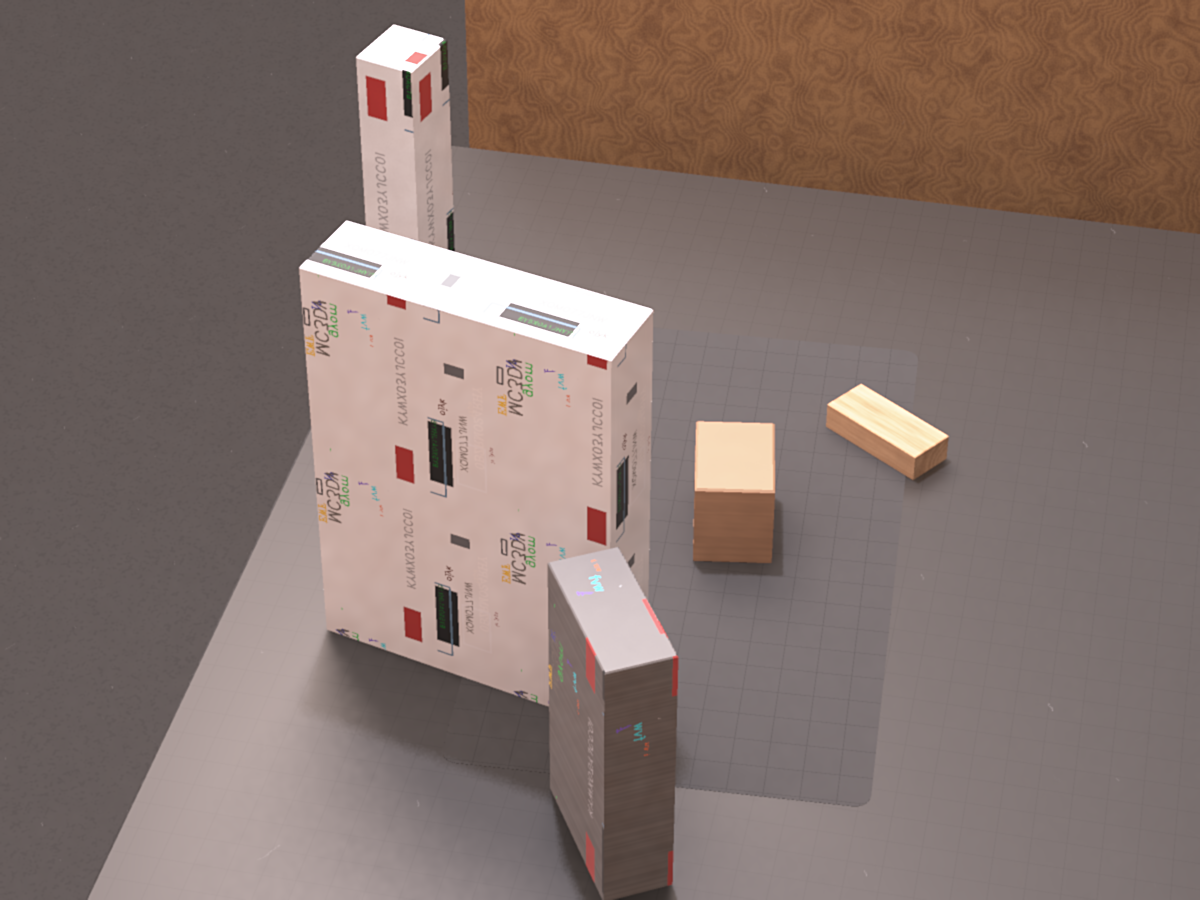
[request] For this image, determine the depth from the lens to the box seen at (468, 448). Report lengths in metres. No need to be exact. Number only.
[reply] 1.6
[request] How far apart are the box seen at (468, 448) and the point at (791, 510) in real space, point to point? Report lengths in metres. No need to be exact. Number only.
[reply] 0.3
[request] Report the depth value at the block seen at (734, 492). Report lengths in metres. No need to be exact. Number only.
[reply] 1.7
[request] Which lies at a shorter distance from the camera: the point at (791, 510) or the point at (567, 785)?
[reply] point at (567, 785)
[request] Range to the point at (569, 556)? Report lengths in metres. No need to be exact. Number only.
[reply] 1.6
